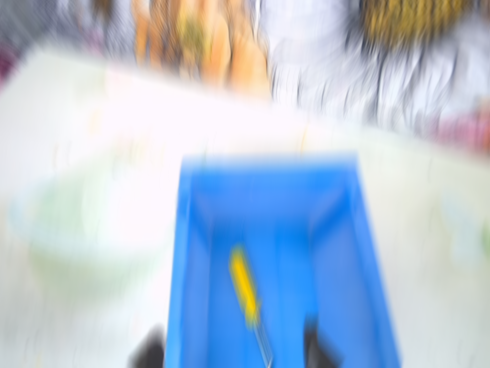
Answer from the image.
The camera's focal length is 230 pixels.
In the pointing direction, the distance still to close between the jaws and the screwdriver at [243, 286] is 0.131 m.
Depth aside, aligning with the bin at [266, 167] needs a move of 0.031 m right and 0.031 m up.
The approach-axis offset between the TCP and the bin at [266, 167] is 0.133 m.
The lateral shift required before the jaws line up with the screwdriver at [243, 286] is 0.013 m right.
